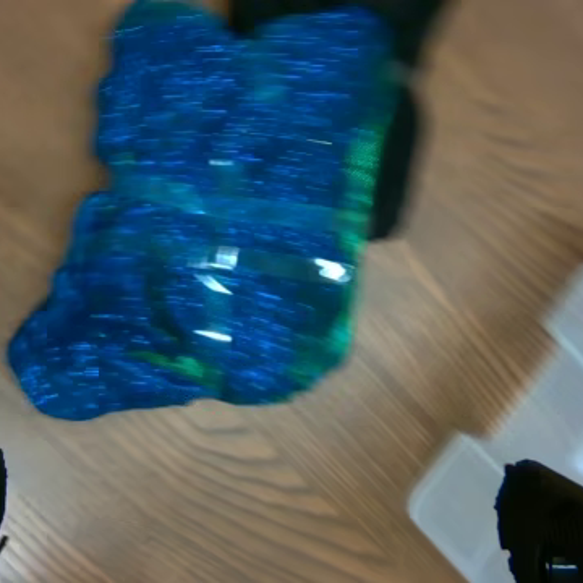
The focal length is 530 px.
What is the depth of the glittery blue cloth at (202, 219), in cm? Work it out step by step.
Real size: about 21.7 cm
Endpoints: (168, 404), (236, 38)
Size in pixels = sqrt((236 - 168)^2 + (404 - 38)^2) = 372 px
Depth = focal length * real size / size in pixels = 530 * 21.7 / 372 = 30.9 cm
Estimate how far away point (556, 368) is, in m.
0.390
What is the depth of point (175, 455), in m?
0.324
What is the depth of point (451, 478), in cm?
37.0
